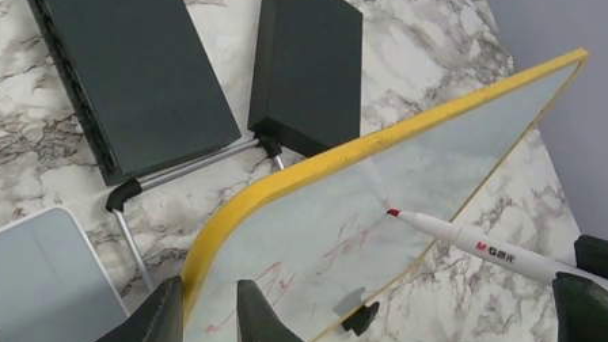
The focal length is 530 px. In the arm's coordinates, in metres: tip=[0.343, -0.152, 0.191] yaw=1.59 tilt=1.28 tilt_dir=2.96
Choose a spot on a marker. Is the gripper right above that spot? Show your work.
Marker: pixel (466, 238)
Spot straight below the gripper: (207, 293)
Error right in the picture ≈ 0.116 m
Error up in the picture ≈ 0.035 m
Picture right, in the arm's axes = (cos(yaw), sin(yaw)) = (cos(1.59), sin(1.59)) = (-0.019, 1.000)
Picture up, in the arm's axes = (-sin(yaw), cos(yaw)) = (-1.000, -0.019)
Move = error right · picture right + error up · picture up = 0.116 · (-0.019, 1.000) + 0.035 · (-1.000, -0.019) = (-0.037, 0.115) m
Goal = tip + move = (0.343, -0.152) + (-0.037, 0.115) = (0.306, -0.037) m
Length of the move = √((-0.037)² + 0.115²) = 0.121 m
Lined up (within 0.02 m)? 0.121 ≥ 0.02, so no
